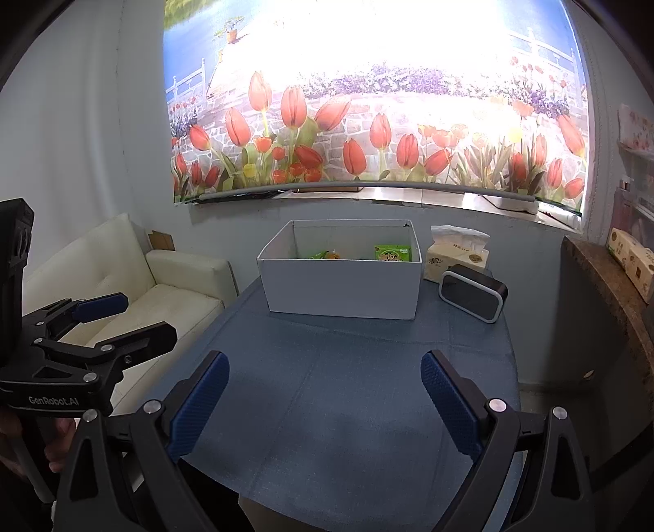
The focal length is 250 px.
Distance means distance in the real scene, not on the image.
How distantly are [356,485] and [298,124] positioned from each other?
2.555ft

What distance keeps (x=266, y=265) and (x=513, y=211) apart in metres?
0.694

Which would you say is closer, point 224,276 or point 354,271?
point 354,271

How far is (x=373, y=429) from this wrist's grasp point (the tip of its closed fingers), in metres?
0.220

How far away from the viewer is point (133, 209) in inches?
44.01

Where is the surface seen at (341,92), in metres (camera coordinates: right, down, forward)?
(0.050, -0.491, 0.514)

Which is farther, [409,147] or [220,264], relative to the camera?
[220,264]

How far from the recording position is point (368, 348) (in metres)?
0.394

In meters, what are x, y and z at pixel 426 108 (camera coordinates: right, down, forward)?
(0.258, -0.432, 0.477)

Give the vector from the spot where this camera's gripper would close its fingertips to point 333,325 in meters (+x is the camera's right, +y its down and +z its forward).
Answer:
(0.020, 0.042, 0.319)

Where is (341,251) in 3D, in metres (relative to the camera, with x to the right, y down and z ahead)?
(0.048, -0.077, 0.614)

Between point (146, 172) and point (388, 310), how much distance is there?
129.5cm

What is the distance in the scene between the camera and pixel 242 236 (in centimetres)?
93.2

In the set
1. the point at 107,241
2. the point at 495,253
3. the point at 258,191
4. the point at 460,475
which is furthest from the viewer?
the point at 107,241

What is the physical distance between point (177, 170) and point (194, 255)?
43.0cm

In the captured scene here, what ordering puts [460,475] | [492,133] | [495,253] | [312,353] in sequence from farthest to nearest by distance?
[495,253]
[492,133]
[312,353]
[460,475]

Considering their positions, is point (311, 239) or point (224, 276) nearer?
point (311, 239)

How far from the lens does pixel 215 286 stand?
3.298ft

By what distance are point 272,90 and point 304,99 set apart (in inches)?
4.03

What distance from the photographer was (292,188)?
708mm

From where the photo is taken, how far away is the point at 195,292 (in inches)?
42.45

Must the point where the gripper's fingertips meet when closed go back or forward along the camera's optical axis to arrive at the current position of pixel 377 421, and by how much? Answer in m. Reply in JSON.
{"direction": "forward", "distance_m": 0.156}

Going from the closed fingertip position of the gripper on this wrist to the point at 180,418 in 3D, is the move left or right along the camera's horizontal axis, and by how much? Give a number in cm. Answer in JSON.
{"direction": "left", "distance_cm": 4.7}

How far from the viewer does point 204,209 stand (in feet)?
3.075

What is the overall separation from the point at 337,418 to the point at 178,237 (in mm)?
1169

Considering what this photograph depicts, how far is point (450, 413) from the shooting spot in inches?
3.02

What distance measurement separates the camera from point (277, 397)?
33.1cm
